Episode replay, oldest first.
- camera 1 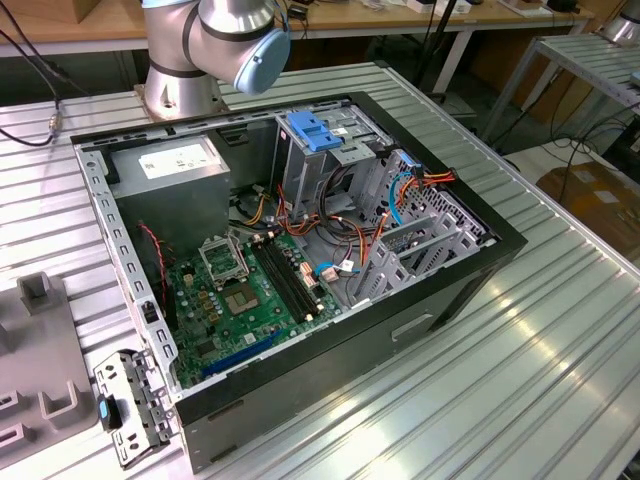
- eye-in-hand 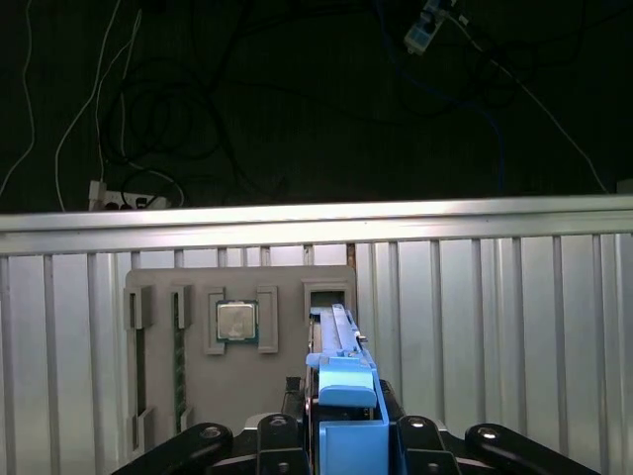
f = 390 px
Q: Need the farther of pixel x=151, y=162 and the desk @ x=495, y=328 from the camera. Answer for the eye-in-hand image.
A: pixel x=151, y=162
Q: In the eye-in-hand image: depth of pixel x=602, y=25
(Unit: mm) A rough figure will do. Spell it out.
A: one thousand two hundred thirty-six millimetres
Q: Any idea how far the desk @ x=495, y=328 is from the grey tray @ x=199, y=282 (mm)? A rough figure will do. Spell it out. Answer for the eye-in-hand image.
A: two hundred eighty-one millimetres
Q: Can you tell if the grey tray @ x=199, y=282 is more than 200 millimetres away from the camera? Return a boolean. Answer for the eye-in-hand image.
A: true
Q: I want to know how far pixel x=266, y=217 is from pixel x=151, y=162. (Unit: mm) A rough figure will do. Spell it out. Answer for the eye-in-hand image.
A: nine hundred sixty-nine millimetres
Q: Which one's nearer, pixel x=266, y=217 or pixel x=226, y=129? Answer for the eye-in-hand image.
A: pixel x=266, y=217
